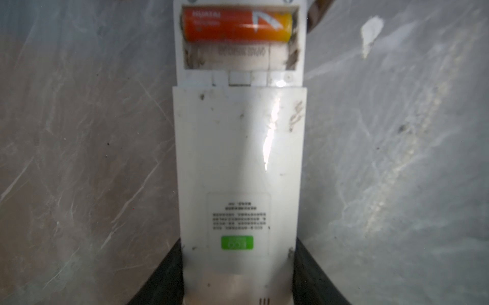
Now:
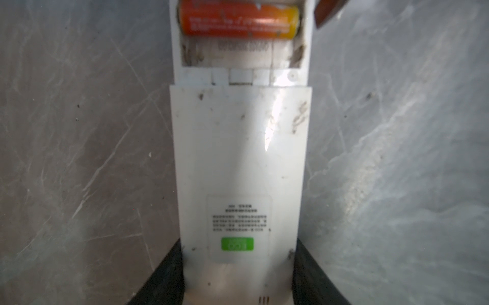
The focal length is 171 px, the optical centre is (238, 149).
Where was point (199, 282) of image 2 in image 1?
moved
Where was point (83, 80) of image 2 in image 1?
[113, 120]
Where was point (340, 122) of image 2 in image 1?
[372, 153]
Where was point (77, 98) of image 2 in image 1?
[106, 137]
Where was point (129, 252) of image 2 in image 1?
hidden
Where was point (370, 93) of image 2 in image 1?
[402, 126]
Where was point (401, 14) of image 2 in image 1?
[429, 53]
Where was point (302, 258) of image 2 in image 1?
on the gripper
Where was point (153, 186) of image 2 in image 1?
hidden
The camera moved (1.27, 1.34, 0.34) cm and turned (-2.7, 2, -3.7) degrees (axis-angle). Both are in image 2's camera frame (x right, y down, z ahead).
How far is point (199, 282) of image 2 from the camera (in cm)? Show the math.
Match in image 1: it moved, so can't triangulate
Estimated depth: about 8.3 cm
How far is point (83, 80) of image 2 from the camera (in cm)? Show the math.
Match in image 1: (113, 120)
Lens distortion: small
With the camera's turn undone = (113, 120) rotated by (2.7, -2, 3.7) degrees = (105, 102)
Disparity in x = 105 - 83 = 22 px
Pixels from centre = 105 - 238 = -133 px
Depth = (focal length * move right - pixels from centre * move ahead) / disparity = (171 * 1.27 - (-133) * 0.34) / 22 = (217.17 - (-45.22)) / 22 = 262.39 / 22 = 11.9 cm
